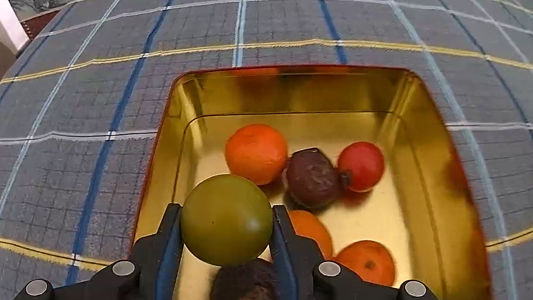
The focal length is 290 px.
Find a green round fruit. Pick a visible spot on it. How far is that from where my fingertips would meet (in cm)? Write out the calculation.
Where the fingertips would meet: at (223, 211), depth ≈ 13.1 cm
Green round fruit: at (226, 220), depth ≈ 9.5 cm
Ahead = object depth − fingertip depth = 9.5 − 13.1 = -3.6 cm
Right of the fingertips ≈ 0.1 cm
Down from the fingertips ≈ -0.7 cm
Distance = √(ahead² + right² + down²) = √((-3.6)² + 0.1² + (-0.7)²) = 3.7 cm
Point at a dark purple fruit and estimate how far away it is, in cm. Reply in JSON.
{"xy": [312, 178], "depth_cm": 16.3}
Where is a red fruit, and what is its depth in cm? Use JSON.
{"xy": [362, 166], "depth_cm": 16.3}
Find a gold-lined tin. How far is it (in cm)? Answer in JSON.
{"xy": [429, 118], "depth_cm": 16.0}
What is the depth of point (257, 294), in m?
0.126
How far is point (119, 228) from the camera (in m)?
0.185
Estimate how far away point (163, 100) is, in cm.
25.5
